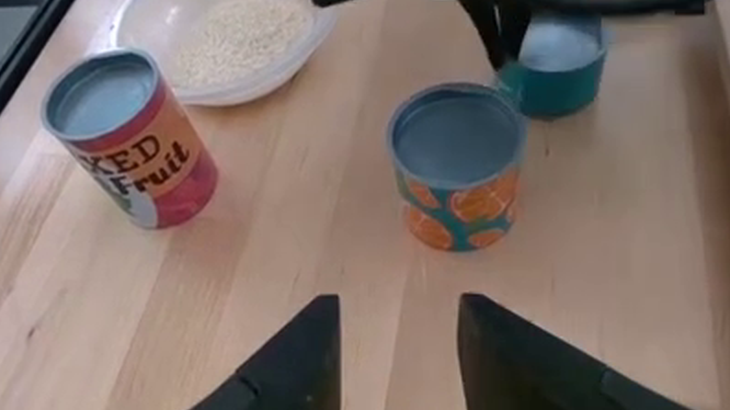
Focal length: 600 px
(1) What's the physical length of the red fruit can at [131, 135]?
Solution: around 101 mm
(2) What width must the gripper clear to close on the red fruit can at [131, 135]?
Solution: around 60 mm
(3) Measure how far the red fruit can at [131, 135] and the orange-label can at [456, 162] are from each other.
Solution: around 160 mm
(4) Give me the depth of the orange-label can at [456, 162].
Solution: around 277 mm
